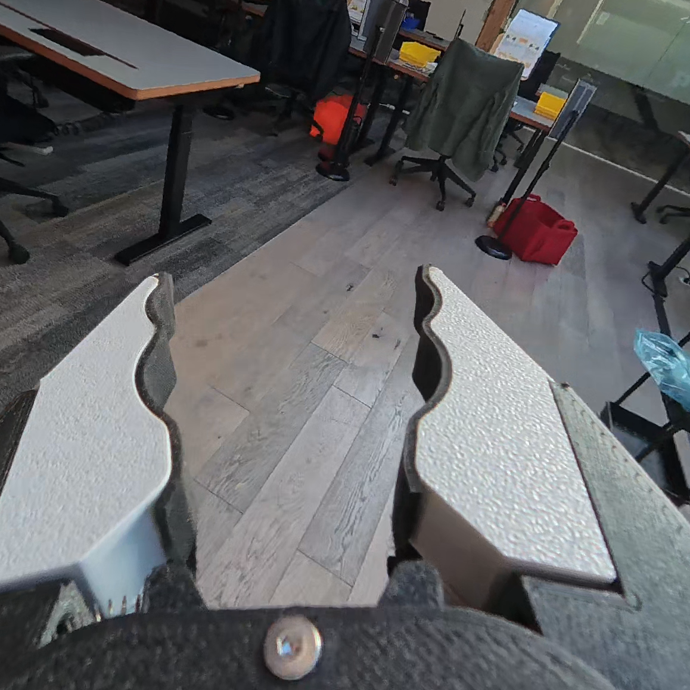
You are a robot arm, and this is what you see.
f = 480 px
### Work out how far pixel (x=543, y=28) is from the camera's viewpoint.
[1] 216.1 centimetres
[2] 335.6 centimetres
[2] 335.6 centimetres

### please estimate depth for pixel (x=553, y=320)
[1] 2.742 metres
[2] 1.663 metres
[1] 2.742 metres

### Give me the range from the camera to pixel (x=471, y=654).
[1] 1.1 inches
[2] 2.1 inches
[2] 2.1 inches

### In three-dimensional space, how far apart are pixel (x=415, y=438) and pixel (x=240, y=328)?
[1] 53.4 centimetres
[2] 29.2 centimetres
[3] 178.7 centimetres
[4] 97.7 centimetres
[3] 178.7 centimetres

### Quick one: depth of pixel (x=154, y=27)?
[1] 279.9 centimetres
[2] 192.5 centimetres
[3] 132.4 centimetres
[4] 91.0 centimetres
[2] 192.5 centimetres

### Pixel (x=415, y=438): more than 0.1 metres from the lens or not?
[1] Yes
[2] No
[2] No

